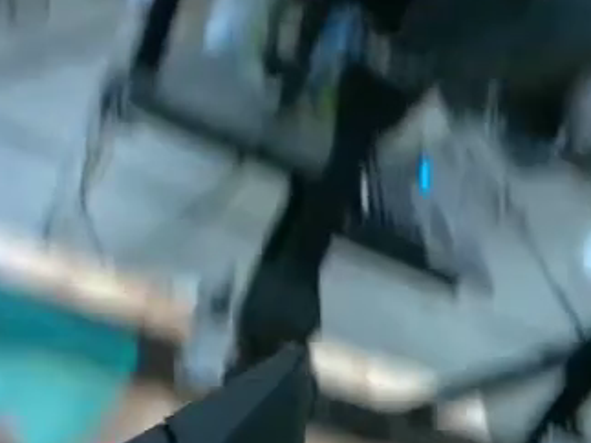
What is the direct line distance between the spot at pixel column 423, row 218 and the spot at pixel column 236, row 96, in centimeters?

43.3cm

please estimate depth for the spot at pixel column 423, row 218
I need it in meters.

1.203m

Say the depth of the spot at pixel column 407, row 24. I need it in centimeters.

16.8cm

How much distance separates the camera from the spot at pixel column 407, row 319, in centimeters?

264.5cm

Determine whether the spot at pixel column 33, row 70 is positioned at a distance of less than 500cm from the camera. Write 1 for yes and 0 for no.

1

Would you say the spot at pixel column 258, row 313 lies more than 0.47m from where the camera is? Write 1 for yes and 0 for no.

1

